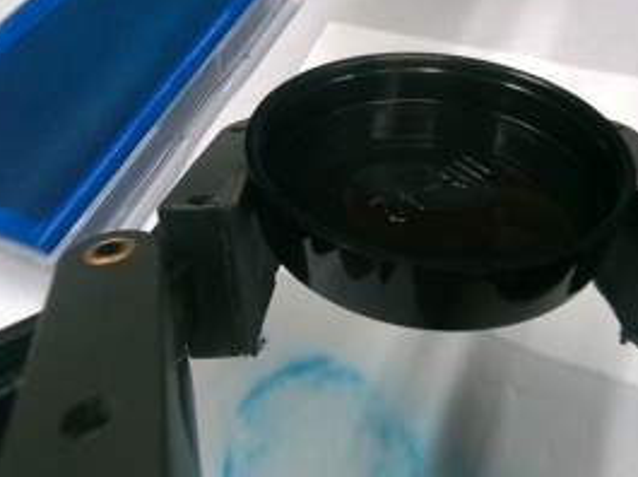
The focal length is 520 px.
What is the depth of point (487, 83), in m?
0.088
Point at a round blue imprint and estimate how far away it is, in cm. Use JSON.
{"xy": [319, 427], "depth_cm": 12.4}
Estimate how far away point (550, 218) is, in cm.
7.6
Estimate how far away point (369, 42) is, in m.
0.198
